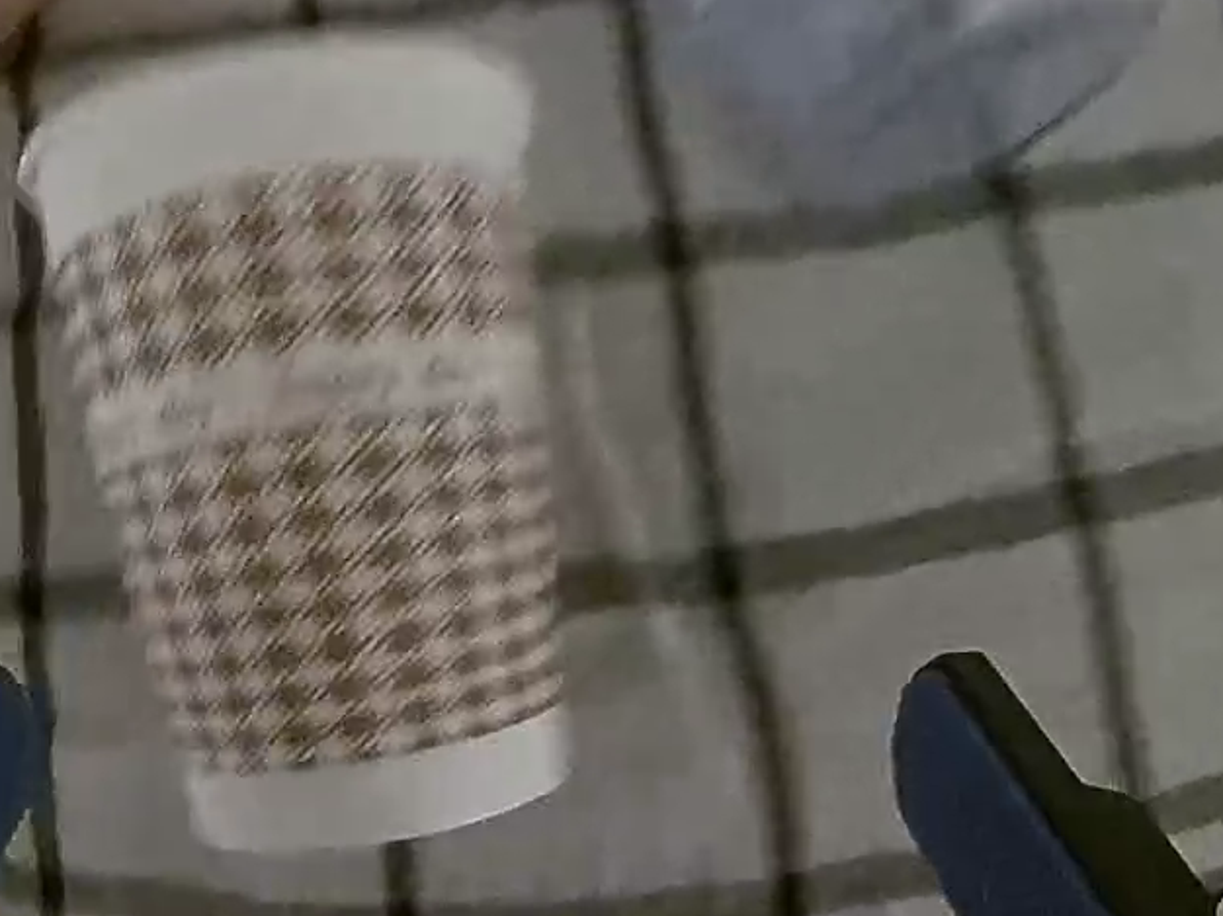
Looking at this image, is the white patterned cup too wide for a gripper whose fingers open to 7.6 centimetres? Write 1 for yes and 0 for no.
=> 0
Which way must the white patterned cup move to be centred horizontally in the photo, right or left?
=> right
